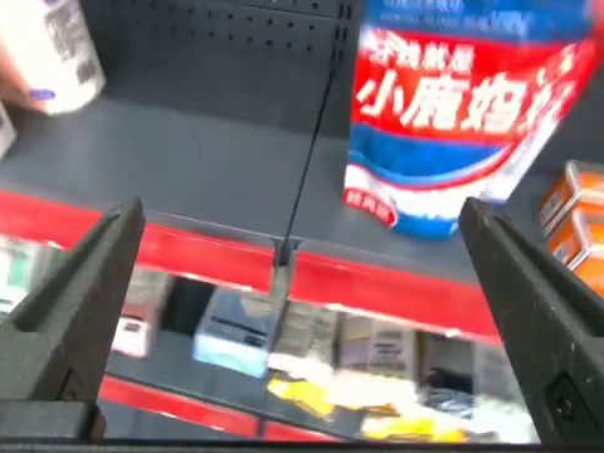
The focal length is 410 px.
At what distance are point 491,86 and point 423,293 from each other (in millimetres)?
139

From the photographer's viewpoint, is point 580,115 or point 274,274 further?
point 580,115

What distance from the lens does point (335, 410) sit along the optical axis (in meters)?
0.645

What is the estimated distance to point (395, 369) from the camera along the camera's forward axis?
625 millimetres

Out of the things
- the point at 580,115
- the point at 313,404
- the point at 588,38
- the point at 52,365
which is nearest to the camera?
the point at 52,365

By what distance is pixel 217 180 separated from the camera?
34.2 centimetres

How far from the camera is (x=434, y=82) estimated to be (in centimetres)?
25.3

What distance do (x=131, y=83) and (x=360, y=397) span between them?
0.521m

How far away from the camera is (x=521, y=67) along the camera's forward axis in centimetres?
24.8

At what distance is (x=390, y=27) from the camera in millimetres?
234

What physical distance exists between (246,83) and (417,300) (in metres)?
0.299

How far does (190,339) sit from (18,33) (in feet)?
1.665

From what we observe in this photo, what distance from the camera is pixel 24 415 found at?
0.191 ft

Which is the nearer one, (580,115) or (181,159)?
(181,159)

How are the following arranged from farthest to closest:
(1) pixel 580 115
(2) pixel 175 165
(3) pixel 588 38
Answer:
(1) pixel 580 115 → (2) pixel 175 165 → (3) pixel 588 38

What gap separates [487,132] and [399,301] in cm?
12.5

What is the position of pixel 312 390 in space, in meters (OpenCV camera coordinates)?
(0.016, 0.256, 0.648)

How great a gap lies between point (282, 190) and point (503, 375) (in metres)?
0.497

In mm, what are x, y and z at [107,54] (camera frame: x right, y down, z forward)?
(-228, -202, 466)

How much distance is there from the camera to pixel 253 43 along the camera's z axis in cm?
49.5

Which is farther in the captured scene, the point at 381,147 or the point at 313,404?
the point at 313,404

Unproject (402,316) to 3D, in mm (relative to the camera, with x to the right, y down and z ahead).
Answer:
(71, 64, 302)

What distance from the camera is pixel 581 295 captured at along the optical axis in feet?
0.296
